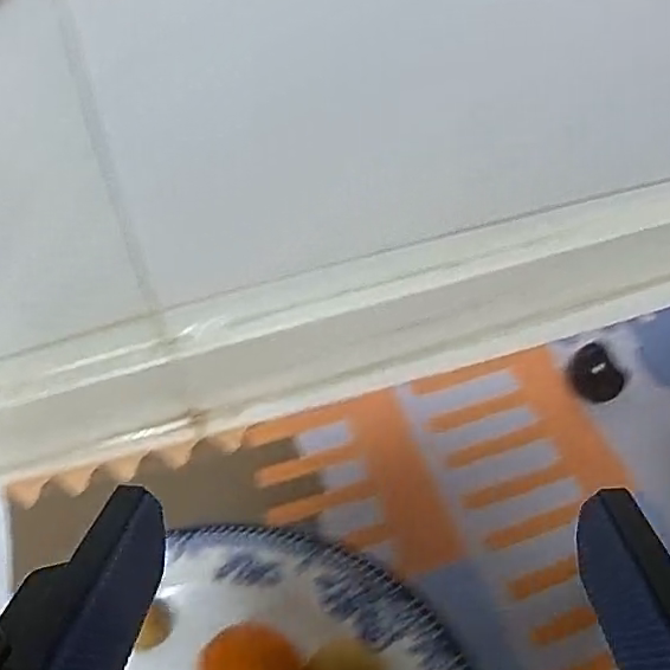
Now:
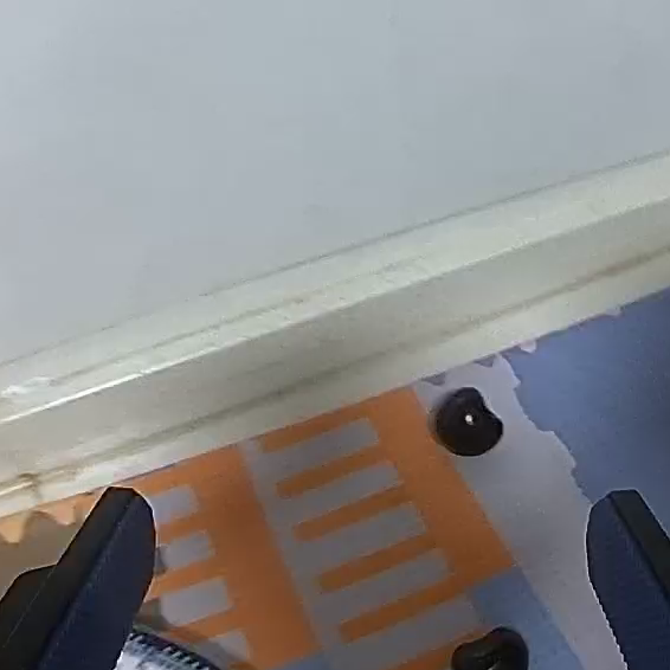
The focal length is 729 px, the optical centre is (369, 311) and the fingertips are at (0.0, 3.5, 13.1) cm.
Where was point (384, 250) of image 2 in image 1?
[526, 226]
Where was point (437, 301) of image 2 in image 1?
[570, 275]
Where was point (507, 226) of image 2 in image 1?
[628, 213]
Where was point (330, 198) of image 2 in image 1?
[484, 174]
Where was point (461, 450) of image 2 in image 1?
[590, 397]
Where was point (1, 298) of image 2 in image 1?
[194, 243]
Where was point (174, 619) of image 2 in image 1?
[331, 531]
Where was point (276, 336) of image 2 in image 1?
[430, 295]
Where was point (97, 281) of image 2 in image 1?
[281, 231]
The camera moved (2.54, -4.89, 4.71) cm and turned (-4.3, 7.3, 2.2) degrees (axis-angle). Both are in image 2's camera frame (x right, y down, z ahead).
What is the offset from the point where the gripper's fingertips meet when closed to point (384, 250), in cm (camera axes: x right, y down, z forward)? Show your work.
Match in image 1: (526, 226)
Lens distortion: small
Corrected for the turn = (526, 226) rotated by (4.3, -7.3, -2.2) degrees = (428, 168)
Disparity in y = 168 - 250 = -82 px
Pixels from centre = 168 - 311 = -143 px
Depth = (focal length * move down - pixels from centre * move ahead) / disparity = (729 * (-4.89) - (-143) * 4.71) / (-82) = (-3564.81 - (-673.53)) / (-82) = -2891.28 / (-82) = 35.3 cm
Right of the camera = (x - centre x) * depth / focal length = (384 - 369) * 35.3 / 729 = 0.7 cm
Down from the camera = (y - centre y) * depth / focal length = (250 - 311) * 35.3 / 729 = -3.0 cm
From the fingertips = (right, down, depth) - fingertips = (0.7, -3.0, 35.3) - (0.0, 3.5, 13.1) = (0.7, -6.5, 22.2) cm
If I closed now, would that point be between the fingertips? no
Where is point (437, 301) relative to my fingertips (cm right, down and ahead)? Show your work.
Match in image 1: (570, 275)
Lens distortion: small
Corrected for the turn = (570, 275) rotated by (4.3, -7.3, -2.2) degrees = (471, 216)
Disparity in y = 216 - 301 = -85 px
Pixels from centre = 216 - 311 = -95 px
Depth = (focal length * move down - pixels from centre * move ahead) / disparity = (729 * (-4.89) - (-95) * 4.71) / (-85) = (-3564.81 - (-447.45)) / (-85) = -3117.36 / (-85) = 36.7 cm
Right of the camera = (x - centre x) * depth / focal length = (437 - 369) * 36.7 / 729 = 3.4 cm
Down from the camera = (y - centre y) * depth / focal length = (301 - 311) * 36.7 / 729 = -0.5 cm
From the fingertips = (right, down, depth) - fingertips = (3.4, -0.5, 36.7) - (0.0, 3.5, 13.1) = (3.4, -4.0, 23.6) cm
If I closed now, would that point be between the fingertips? no
